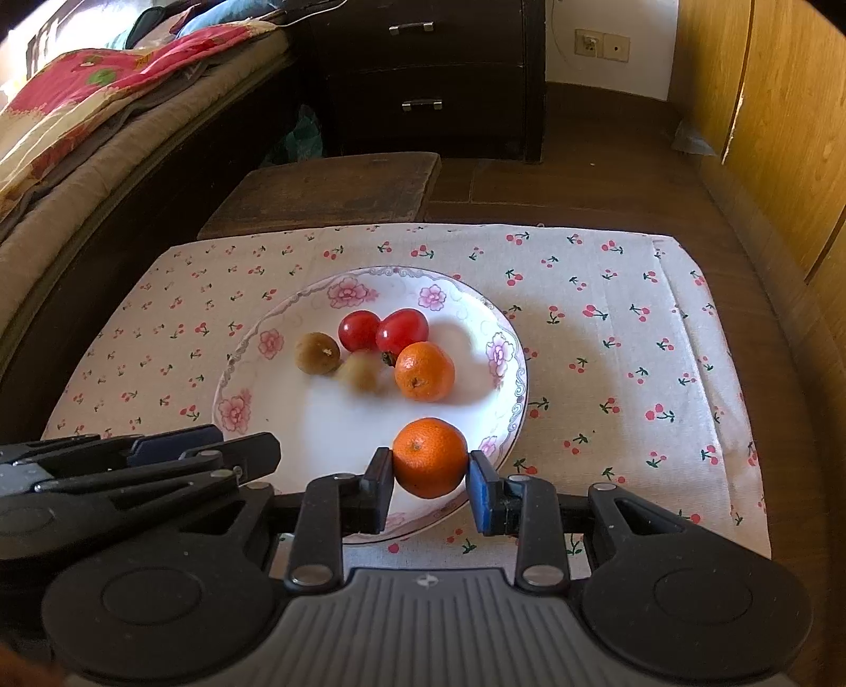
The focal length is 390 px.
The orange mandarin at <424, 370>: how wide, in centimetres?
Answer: 3.4 cm
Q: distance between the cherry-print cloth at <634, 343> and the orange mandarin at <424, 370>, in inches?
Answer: 5.8 in
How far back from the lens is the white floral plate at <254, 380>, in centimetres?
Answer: 24.2 cm
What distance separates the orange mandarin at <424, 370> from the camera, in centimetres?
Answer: 21.5 cm
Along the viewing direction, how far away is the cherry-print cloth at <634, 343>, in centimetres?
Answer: 24.3 cm
